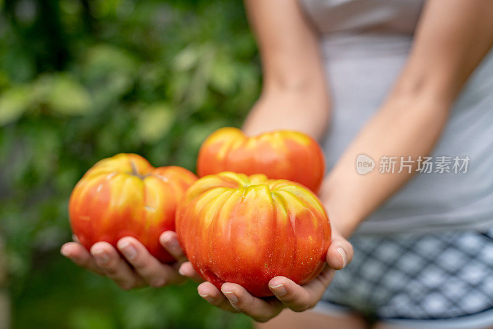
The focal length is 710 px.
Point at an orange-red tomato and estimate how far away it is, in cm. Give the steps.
Position in the image: (252, 231)
Edges: (175, 218), (328, 242)
Apparent span = √((328 − 175)² + (242 − 218)²) = 155 px
Actual span ≈ 11.5 cm
Depth = focal length × actual span ÷ apparent span = 710 × 11.5 ÷ 155 = 52.7 cm
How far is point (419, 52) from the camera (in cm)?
63.0
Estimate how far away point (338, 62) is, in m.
0.730
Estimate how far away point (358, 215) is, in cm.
61.1
